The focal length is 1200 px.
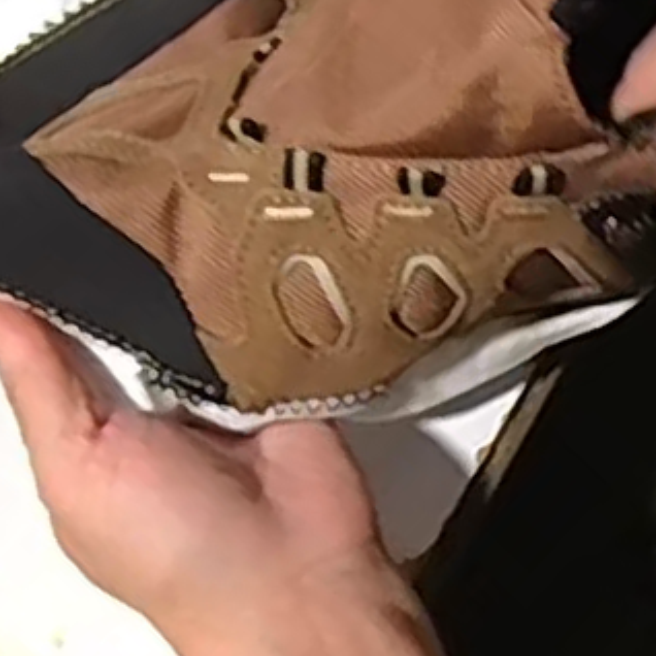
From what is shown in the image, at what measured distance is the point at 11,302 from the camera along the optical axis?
307 millimetres

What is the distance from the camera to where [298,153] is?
278mm

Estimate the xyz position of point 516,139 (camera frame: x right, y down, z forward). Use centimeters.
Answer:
(4.2, -4.2, 26.1)

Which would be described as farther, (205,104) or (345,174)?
(205,104)

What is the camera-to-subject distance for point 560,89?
24.6 cm

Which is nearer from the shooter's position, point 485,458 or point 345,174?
point 345,174

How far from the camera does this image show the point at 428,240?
281 millimetres

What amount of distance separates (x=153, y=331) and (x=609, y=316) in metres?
0.13

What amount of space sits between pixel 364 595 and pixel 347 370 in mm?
57

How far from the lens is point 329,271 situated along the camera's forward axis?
11.28 inches

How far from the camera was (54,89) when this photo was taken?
1.120 feet

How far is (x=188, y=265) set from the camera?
0.30 meters

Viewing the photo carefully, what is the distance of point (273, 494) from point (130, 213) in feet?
0.25

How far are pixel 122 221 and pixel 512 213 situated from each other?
0.303 feet

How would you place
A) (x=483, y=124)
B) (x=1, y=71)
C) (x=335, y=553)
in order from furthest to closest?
(x=1, y=71) > (x=335, y=553) > (x=483, y=124)

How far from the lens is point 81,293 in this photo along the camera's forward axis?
1.010 feet

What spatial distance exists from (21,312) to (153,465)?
0.179 feet

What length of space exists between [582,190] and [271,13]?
0.405 feet

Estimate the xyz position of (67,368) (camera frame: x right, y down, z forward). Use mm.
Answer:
(-63, 10, 303)

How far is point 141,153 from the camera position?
0.29 metres

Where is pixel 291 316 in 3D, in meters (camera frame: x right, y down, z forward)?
(-0.008, -0.003, 0.294)

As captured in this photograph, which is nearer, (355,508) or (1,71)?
(355,508)

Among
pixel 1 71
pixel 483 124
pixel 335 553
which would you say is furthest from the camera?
pixel 1 71
